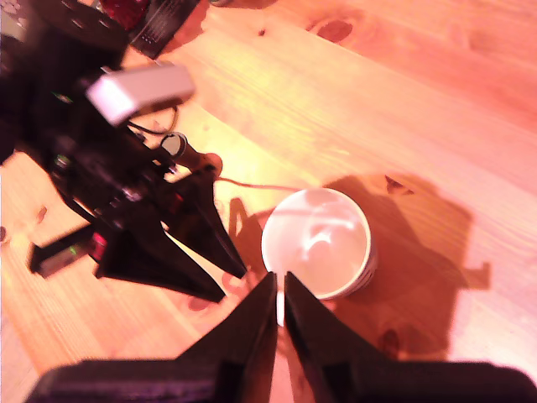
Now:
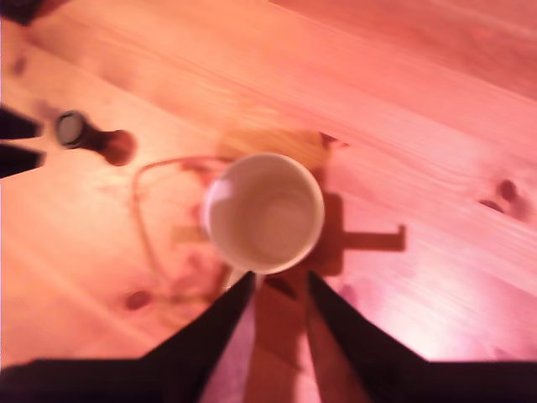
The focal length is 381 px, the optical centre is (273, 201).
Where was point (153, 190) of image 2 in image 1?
[228, 208]
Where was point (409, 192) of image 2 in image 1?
[470, 249]
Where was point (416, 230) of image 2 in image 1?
[471, 288]
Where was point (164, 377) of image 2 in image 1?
on the gripper
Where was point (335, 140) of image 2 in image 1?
[400, 186]
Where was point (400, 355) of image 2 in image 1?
on the gripper
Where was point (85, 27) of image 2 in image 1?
[199, 64]
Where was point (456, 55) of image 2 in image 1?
out of view
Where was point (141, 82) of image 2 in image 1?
[235, 115]
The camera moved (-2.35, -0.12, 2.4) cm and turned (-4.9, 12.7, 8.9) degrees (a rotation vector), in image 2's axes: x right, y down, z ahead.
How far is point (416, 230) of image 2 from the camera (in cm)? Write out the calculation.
Same point in image 1: (471, 288)
Lens distortion: small
Without the rotation = (471, 288) rotated by (4.9, -12.7, -8.9) degrees = (379, 226)
Shift in x = 379 − 416 = -37 px
Pixels from centre = 379 − 273 = 106 px
Depth = (focal length × move right − pixels from centre × move ahead) / shift = (381 × (-2.35) − 106 × 2.4) / (-37) = (-895.35 − 254.4) / (-37) = -1149.75 / (-37) = 31.1 cm
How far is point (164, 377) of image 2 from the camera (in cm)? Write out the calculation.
Same point in image 1: it moves with the camera, so can't triangulate
Depth by eye ≈ 5.5 cm
